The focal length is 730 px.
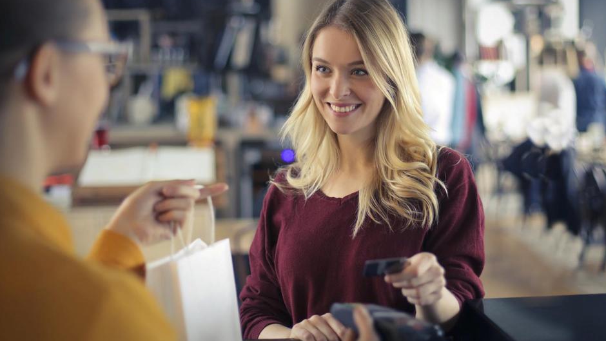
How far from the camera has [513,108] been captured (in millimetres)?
9446

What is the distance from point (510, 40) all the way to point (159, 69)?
705 centimetres

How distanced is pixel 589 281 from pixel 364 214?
4452mm

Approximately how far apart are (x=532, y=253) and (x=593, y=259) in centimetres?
54

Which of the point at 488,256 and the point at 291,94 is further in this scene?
the point at 291,94

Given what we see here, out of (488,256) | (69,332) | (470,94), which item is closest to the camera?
(69,332)

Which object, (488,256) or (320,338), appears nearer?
(320,338)

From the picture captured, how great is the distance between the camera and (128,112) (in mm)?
7630

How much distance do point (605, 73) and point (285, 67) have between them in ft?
21.4

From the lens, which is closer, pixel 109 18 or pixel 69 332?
pixel 69 332

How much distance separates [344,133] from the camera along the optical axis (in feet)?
5.81

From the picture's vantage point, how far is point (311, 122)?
198 cm

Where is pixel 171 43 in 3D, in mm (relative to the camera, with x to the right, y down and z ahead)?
(-1908, -1838, 10631)

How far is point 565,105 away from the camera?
28.8 feet

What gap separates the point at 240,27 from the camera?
6400mm

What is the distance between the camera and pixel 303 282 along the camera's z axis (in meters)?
1.71

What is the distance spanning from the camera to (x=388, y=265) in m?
1.08

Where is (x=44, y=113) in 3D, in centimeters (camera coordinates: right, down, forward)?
(-28, -6, 79)

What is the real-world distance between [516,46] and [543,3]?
18.1 feet

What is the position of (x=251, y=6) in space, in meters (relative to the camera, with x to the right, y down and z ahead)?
(-0.47, -1.49, 6.66)

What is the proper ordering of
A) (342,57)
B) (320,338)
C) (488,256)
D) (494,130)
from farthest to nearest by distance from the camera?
(494,130), (488,256), (342,57), (320,338)

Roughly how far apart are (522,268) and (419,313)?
16.0 feet

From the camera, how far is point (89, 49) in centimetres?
81
